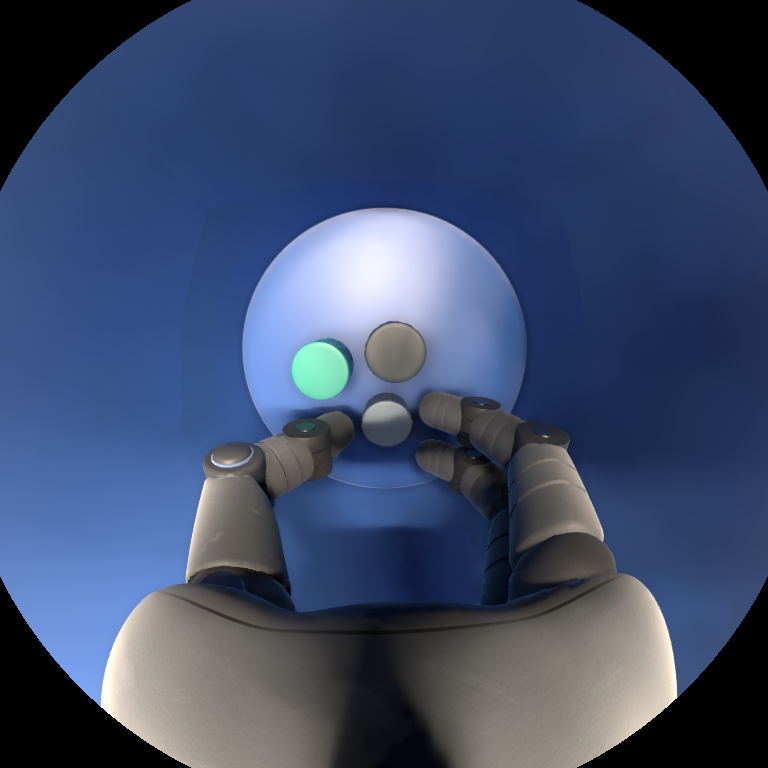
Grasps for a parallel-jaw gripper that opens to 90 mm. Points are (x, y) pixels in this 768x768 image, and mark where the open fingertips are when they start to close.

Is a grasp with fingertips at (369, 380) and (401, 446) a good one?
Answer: No

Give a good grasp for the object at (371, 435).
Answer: [[347, 415], [424, 414]]

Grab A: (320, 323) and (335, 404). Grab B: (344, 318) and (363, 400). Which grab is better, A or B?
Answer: A

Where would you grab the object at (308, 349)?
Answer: [[298, 332], [355, 397]]

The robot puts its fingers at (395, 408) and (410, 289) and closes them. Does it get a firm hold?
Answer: Yes

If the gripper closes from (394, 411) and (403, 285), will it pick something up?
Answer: Yes

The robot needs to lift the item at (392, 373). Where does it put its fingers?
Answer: [[361, 297], [427, 396]]

